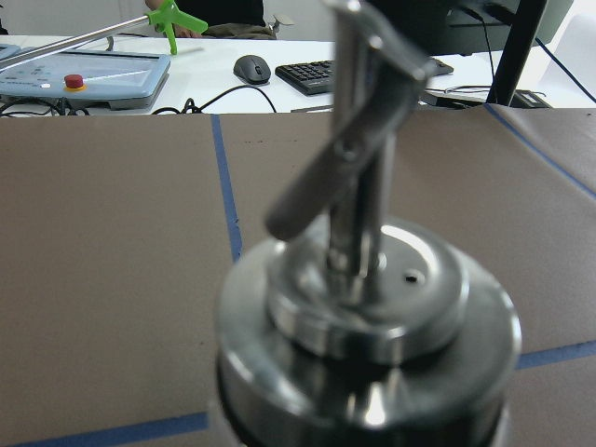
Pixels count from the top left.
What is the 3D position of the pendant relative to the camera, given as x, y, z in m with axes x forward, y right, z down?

(0.794, -0.395, -0.270)

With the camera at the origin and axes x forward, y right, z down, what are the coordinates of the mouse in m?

(0.929, -0.100, -0.332)

